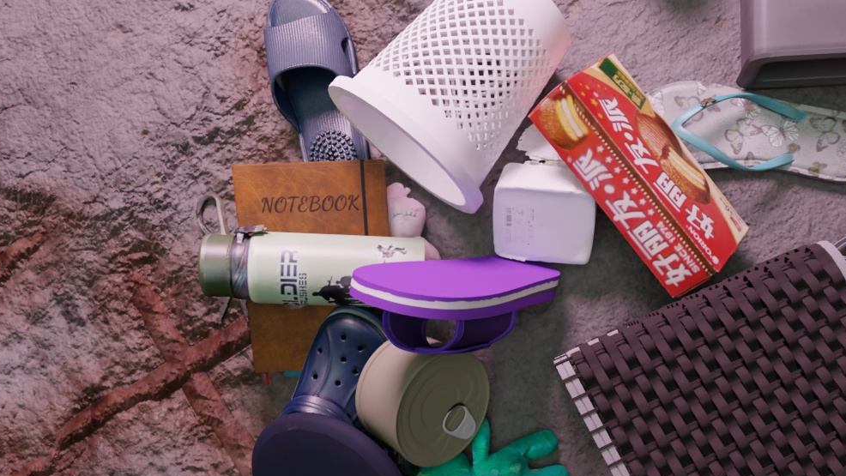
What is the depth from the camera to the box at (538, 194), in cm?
85.8
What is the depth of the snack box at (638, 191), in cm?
79.4
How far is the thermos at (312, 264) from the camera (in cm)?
82.2
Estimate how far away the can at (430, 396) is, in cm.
83.6
